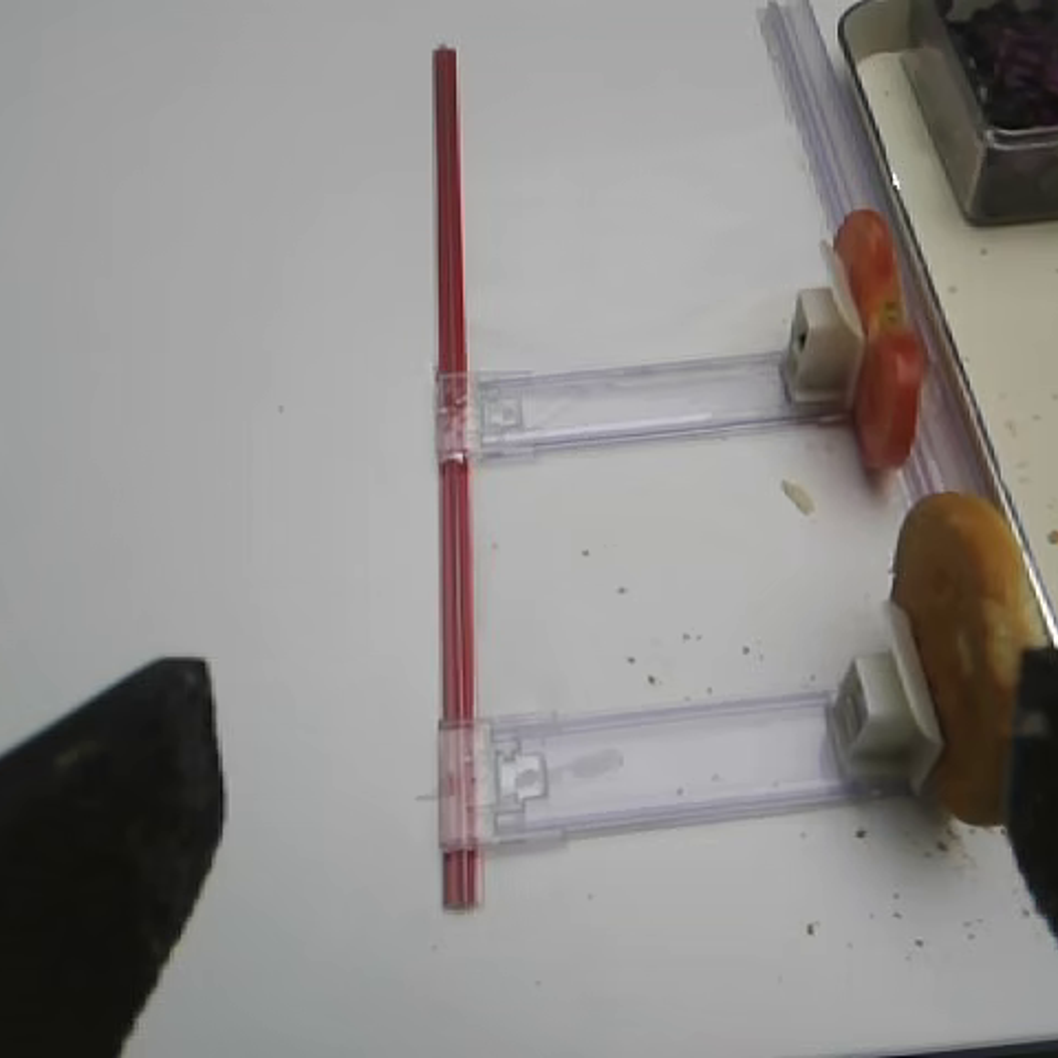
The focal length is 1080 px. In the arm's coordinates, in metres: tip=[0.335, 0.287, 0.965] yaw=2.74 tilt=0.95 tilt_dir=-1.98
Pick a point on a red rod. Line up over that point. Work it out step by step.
Red rod: pixel (457, 574)
Where the gripper would land: (608, 1002)
Gap right in the picture: about -0.050 m
Gap up in the picture: about 0.134 m
Picture right, in the arm's axes = (cos(yaw), sin(yaw)) = (cos(2.74), sin(2.74)) = (-0.920, 0.391)
Picture up, in the arm's axes = (-sin(yaw), cos(yaw)) = (-0.391, -0.920)
Move = gap right * picture right + gap up * picture up = -0.050 * (-0.920, 0.391) + 0.134 * (-0.391, -0.920) = (-0.006, -0.143) m
Goal = tip + move = (0.335, 0.287) + (-0.006, -0.143) = (0.329, 0.144) m
Distance to move = sqrt((-0.006)^2 + (-0.143)^2) = 0.143 m
Lined up before moving (within 0.02 m)? 0.143 >= 0.02, so no
